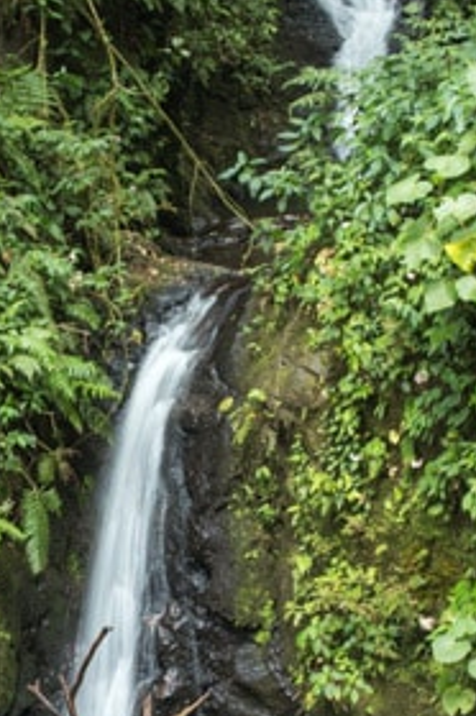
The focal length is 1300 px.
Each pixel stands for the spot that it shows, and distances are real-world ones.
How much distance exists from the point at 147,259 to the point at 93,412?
2347mm

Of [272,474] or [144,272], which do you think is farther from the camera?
[144,272]

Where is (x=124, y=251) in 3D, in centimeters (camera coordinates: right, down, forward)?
(-98, -90, 1113)

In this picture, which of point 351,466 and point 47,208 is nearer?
point 351,466

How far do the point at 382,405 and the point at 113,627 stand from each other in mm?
2527

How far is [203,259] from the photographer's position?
12358 millimetres

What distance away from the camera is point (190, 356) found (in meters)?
10.0

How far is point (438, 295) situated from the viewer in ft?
24.8

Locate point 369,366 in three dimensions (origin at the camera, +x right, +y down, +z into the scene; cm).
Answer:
(83, 6, 836)

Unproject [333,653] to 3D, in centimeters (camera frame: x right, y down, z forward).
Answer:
(62, 191, 832)

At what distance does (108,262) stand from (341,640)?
3915mm

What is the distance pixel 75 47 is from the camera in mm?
11900

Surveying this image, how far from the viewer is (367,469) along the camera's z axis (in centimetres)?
854

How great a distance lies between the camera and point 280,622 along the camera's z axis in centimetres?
889

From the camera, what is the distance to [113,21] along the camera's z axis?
1269 cm

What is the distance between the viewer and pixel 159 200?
12.2 meters

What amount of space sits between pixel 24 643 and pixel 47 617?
1.00 feet

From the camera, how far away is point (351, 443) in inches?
339

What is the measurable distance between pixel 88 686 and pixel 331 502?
2.16 meters

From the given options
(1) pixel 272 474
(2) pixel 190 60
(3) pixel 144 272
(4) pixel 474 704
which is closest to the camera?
(4) pixel 474 704

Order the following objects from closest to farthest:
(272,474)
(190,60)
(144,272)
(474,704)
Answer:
(474,704)
(272,474)
(144,272)
(190,60)

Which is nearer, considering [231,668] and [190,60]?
[231,668]

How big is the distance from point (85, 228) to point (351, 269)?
2826 mm
